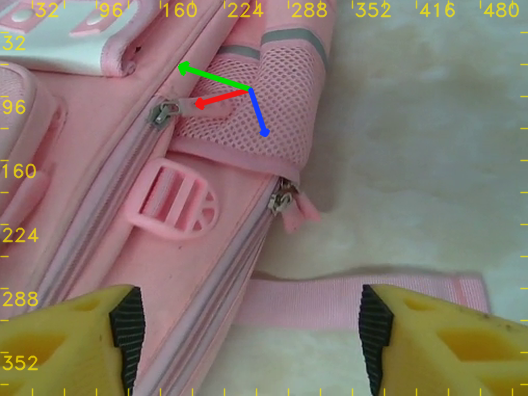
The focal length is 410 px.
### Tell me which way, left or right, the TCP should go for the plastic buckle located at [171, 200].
left

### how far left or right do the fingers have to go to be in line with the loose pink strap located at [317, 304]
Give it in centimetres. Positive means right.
+3.8

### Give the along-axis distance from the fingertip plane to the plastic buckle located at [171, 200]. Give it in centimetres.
9.2

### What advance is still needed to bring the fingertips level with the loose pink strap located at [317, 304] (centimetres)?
10.1

